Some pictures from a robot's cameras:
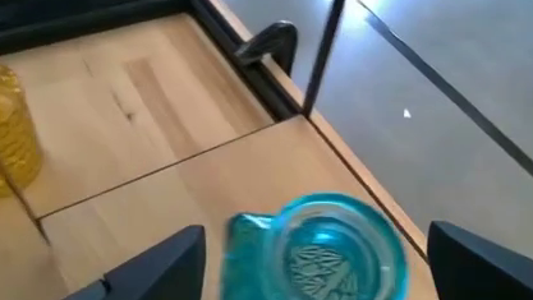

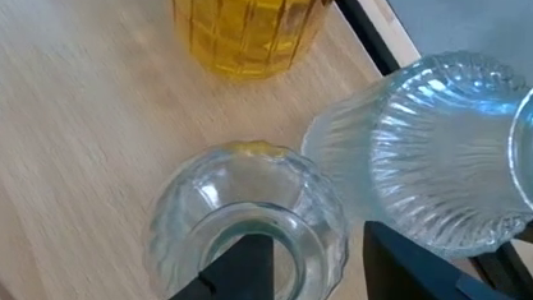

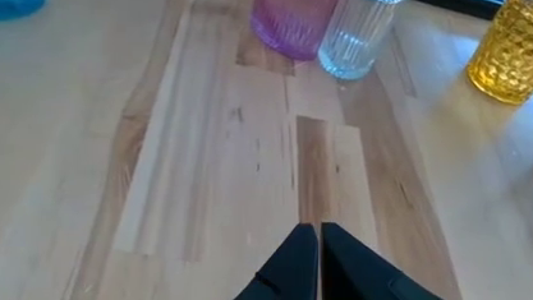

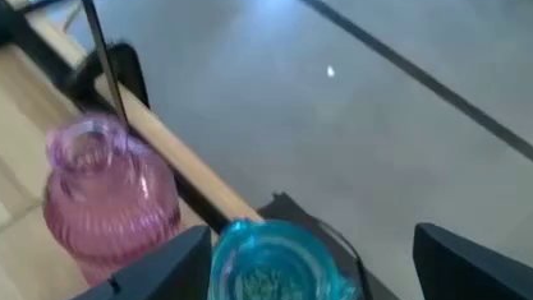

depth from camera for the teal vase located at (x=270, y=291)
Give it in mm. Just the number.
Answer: 141
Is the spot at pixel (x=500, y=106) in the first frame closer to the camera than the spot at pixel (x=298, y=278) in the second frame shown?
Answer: no
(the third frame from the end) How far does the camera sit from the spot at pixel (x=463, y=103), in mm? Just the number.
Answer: 101
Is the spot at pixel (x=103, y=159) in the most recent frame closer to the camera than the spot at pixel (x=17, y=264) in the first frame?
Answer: yes
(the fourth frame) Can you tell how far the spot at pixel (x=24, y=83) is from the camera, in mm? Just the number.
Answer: 400
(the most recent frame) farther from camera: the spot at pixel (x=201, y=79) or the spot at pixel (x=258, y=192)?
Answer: spot at pixel (x=201, y=79)
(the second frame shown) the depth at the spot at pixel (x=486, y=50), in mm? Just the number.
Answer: 1186
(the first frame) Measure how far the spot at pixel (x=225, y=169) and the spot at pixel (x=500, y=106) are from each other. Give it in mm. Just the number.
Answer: 1813
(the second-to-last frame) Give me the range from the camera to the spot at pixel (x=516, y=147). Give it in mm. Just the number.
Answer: 312
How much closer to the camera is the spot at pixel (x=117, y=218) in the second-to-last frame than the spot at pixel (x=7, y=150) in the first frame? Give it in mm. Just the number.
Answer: 86
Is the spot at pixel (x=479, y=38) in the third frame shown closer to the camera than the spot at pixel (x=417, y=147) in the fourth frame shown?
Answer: yes
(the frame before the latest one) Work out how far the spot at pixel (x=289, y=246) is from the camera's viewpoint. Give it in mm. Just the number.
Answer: 87
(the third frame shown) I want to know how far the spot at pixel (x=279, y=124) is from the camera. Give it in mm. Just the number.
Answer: 265
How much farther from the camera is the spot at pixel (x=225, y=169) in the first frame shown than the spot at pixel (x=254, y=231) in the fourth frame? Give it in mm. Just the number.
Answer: 140
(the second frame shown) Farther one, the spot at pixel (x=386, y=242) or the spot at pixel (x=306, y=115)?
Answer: spot at pixel (x=306, y=115)
